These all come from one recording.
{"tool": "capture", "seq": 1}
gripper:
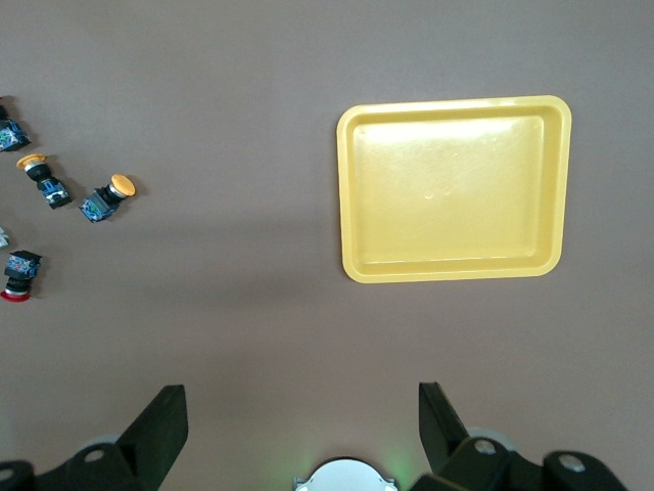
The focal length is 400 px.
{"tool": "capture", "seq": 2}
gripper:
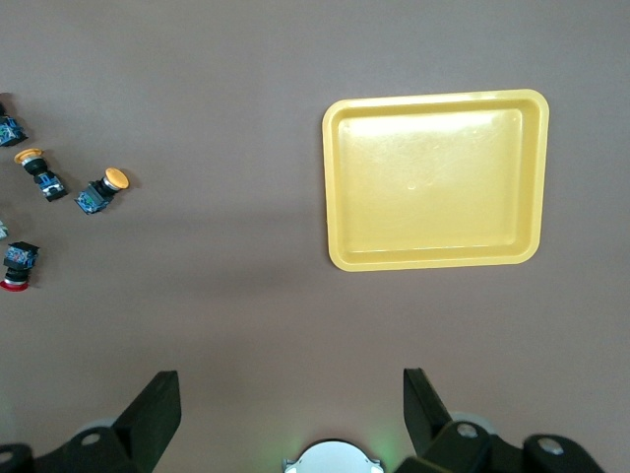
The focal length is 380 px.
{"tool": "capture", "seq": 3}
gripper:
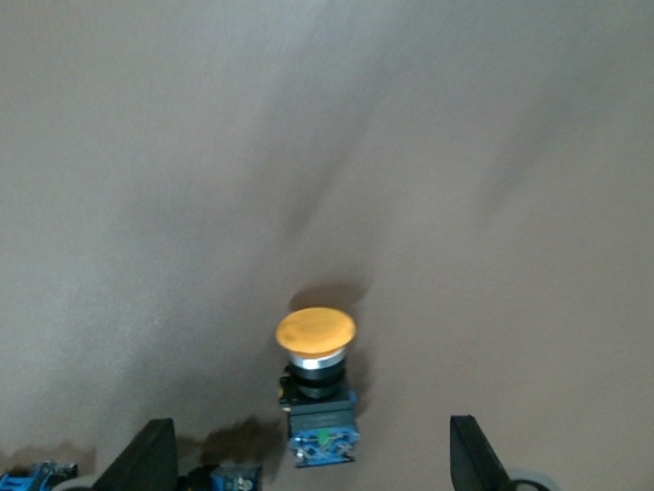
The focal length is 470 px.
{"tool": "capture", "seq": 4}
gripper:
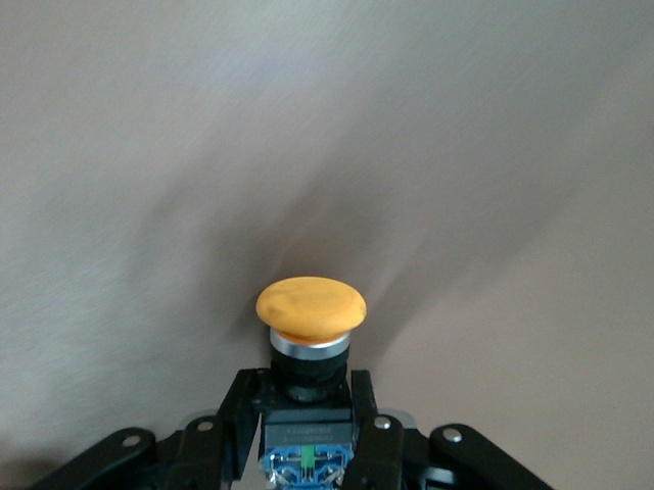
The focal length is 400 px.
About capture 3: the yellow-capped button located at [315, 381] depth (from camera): 23 cm.
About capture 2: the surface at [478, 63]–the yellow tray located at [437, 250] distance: 29 cm.
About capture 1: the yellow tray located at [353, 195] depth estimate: 60 cm.
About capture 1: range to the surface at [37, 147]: 61 cm.
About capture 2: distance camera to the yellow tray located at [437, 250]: 62 cm.
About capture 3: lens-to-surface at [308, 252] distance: 24 cm.
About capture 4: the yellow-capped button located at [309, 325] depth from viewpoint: 12 cm.
